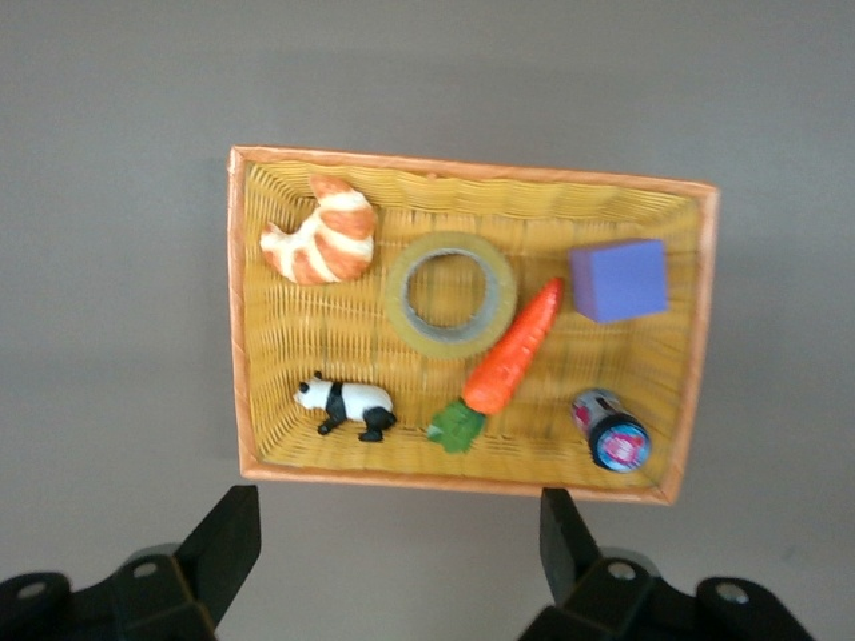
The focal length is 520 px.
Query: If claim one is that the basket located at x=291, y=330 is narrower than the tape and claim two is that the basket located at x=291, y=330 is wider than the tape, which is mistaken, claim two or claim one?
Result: claim one
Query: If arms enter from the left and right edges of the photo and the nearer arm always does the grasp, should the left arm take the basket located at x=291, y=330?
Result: yes
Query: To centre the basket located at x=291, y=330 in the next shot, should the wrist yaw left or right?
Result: left
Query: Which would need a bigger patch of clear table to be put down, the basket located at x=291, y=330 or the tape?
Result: the basket
